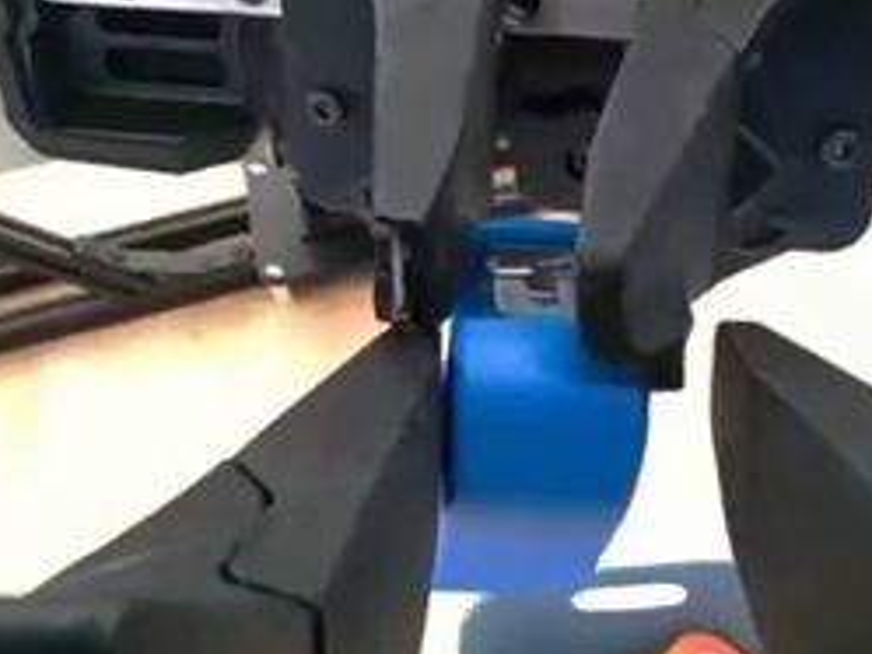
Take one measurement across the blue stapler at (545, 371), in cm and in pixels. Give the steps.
Real span ≈ 3.7 cm
Edges: (538, 587), (550, 220)
Apparent span = sqrt((550 - 538)^2 + (587 - 220)^2) = 367 px
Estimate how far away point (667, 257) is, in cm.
10.5
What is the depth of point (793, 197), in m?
0.159
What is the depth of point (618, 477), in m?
0.104
